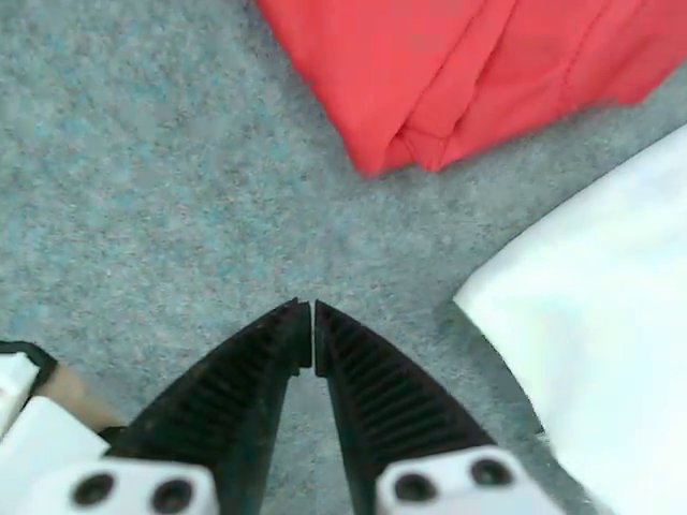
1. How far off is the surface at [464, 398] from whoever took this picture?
0.216m
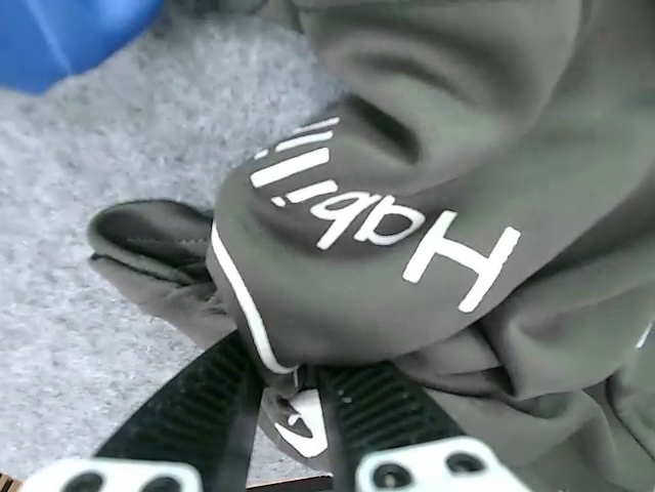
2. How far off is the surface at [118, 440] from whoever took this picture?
0.079m
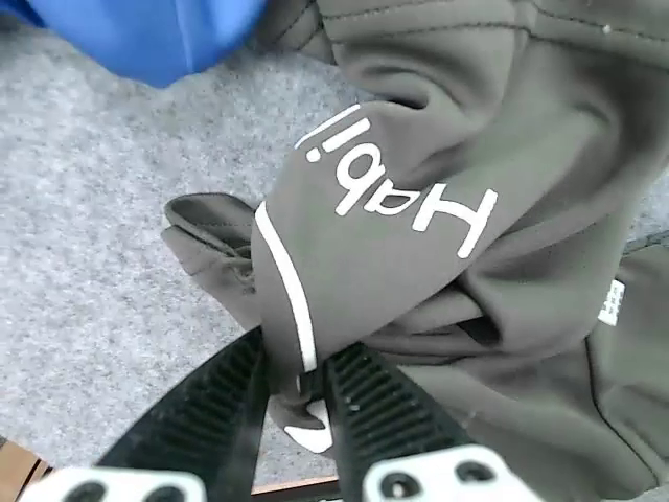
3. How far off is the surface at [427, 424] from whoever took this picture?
0.088m
